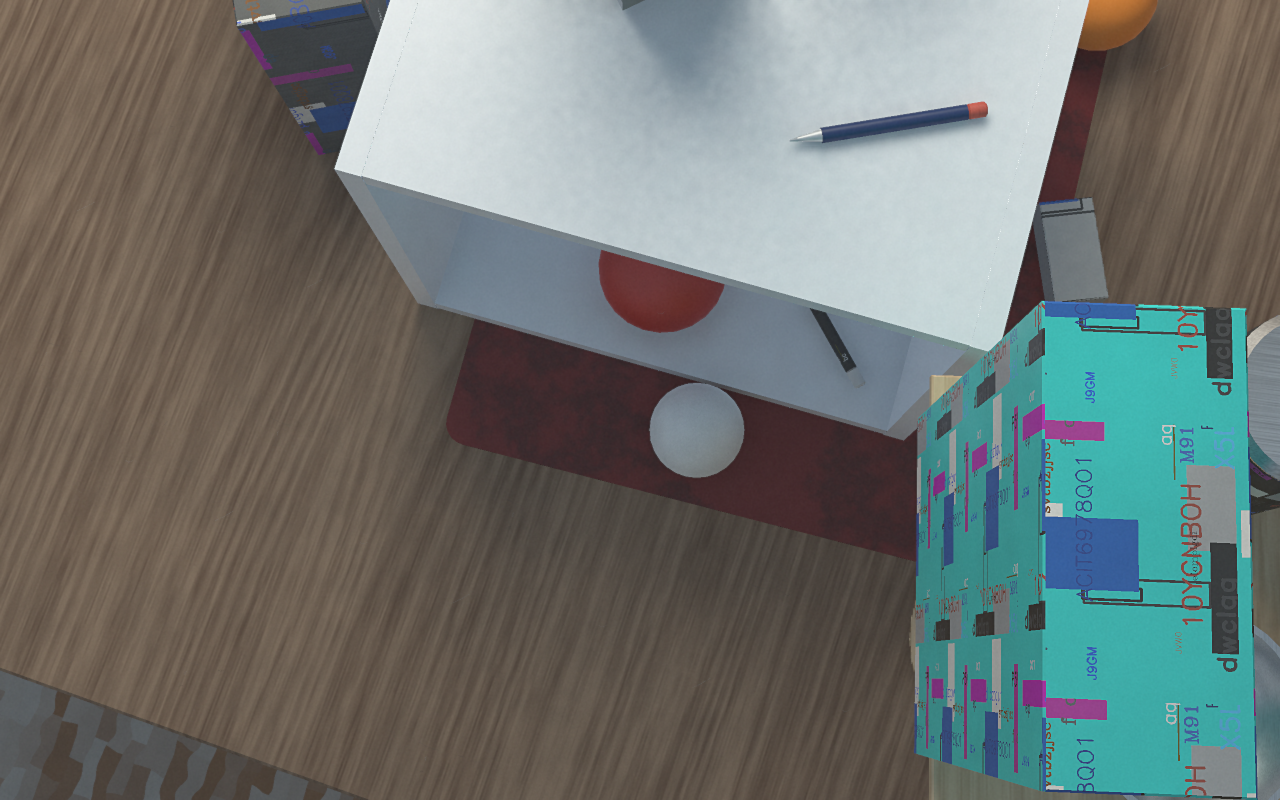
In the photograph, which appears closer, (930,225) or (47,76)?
(930,225)

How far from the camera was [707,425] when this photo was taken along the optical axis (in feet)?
3.195

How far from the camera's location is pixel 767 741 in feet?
3.283

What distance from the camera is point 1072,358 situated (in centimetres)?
51.3

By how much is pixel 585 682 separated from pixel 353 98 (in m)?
0.382

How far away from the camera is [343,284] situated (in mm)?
1049

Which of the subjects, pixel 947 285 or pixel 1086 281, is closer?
pixel 947 285

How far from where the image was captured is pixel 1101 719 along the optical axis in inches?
19.47

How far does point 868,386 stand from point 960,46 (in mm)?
293

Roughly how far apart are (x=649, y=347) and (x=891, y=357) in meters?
0.152

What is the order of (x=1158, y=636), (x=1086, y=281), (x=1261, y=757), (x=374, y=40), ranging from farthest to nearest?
1. (x=1086, y=281)
2. (x=374, y=40)
3. (x=1261, y=757)
4. (x=1158, y=636)

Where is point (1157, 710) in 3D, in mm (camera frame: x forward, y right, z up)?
(495, 157, -94)

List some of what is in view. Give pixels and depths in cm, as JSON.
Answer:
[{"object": "pen", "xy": [896, 123], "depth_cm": 76.3}]

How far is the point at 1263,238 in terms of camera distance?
41.39 inches

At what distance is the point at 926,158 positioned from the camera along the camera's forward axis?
2.520 feet

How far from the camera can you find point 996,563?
1.870ft

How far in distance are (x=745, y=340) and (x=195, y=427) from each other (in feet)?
1.156

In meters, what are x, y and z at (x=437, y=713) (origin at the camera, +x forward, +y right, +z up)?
(1.004, -0.125, -0.193)
